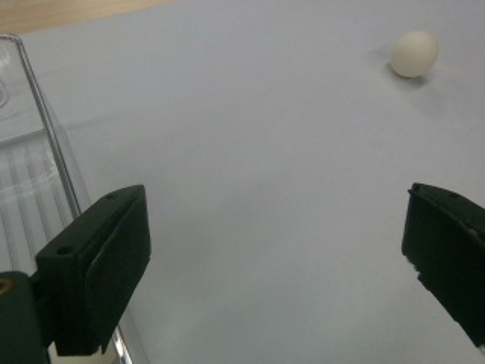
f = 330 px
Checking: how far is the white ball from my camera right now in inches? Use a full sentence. The white ball sits 11.1 in from the camera.
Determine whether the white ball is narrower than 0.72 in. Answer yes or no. no
